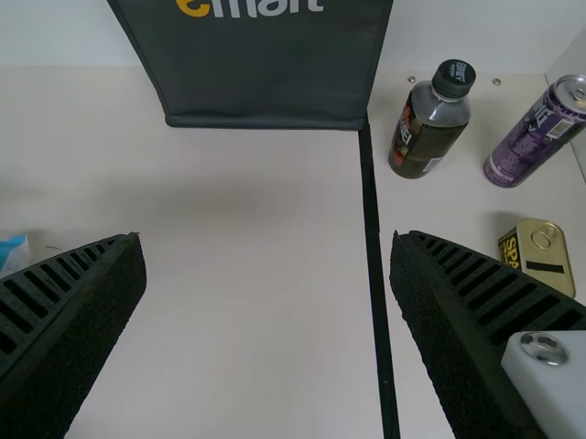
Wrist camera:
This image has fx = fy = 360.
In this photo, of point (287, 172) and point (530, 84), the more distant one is point (530, 84).
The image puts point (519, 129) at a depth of 435 millimeters.
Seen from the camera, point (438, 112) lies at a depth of 394 millimeters.
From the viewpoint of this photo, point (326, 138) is 538 millimeters away.
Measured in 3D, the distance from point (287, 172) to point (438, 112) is 212 millimeters.
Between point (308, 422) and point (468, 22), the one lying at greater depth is point (468, 22).
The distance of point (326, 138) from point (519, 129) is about 250 millimeters.
